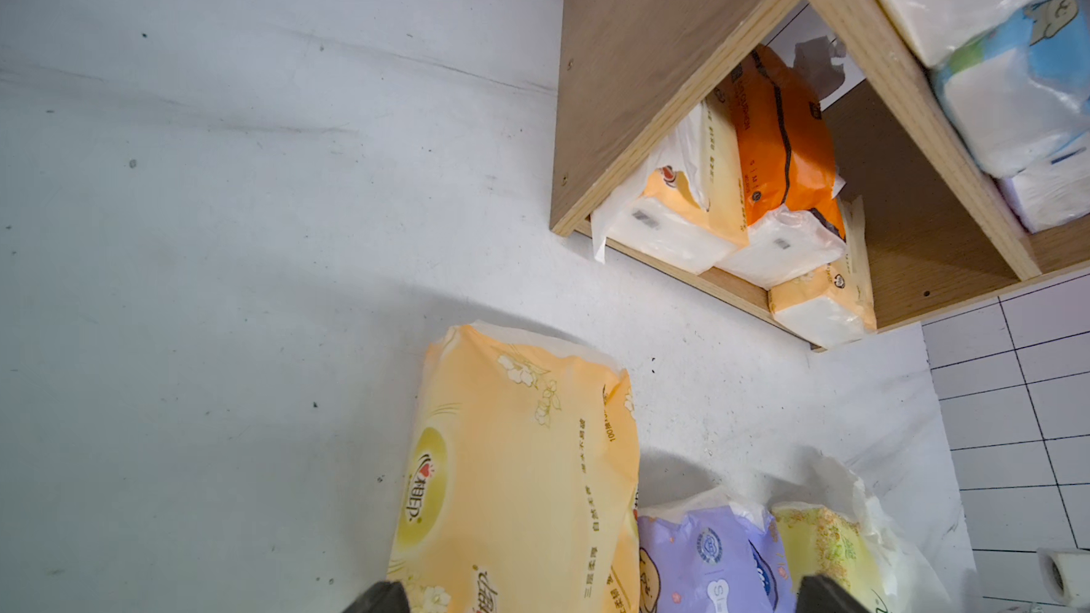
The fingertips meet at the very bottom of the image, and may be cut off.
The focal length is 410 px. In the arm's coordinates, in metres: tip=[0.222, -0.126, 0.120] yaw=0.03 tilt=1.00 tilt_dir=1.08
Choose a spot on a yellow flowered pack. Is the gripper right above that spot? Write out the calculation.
Yellow flowered pack: pixel (515, 565)
Spot straight below the gripper: (482, 572)
Offset right in the image: about 0.012 m
Offset up in the image: about 0.001 m
Image right, in the arm's axes = (cos(yaw), sin(yaw)) = (cos(0.03), sin(0.03)) = (1.000, 0.030)
Image up, in the arm's axes = (-sin(yaw), cos(yaw)) = (-0.030, 1.000)
Move = offset right * image right + offset up * image up = 0.012 * (1.000, 0.030) + 0.001 * (-0.030, 1.000) = (0.012, 0.001) m
Target = tip + move = (0.222, -0.126) + (0.012, 0.001) = (0.234, -0.125) m
Distance to move = sqrt(0.012^2 + 0.001^2) = 0.012 m
Lined up (within 0.02 m)? 0.012 < 0.02, so yes
